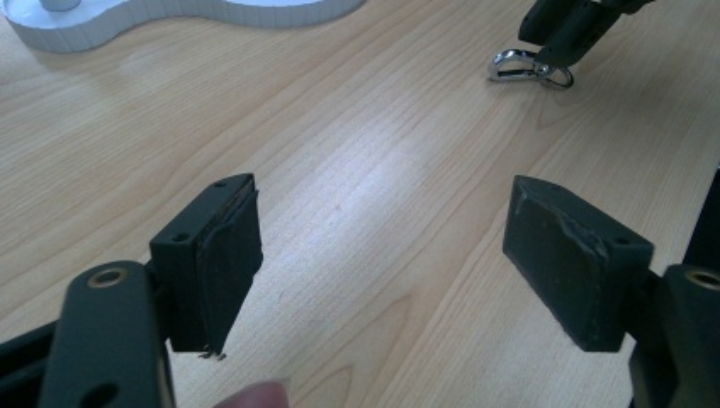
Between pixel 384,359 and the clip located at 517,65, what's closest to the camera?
pixel 384,359
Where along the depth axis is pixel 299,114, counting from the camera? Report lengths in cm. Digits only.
21.2
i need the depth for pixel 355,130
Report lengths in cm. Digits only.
21.2
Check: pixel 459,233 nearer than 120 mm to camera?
No.
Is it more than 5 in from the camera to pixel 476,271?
Yes.
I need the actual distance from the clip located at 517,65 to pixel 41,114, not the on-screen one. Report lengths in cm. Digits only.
28.8
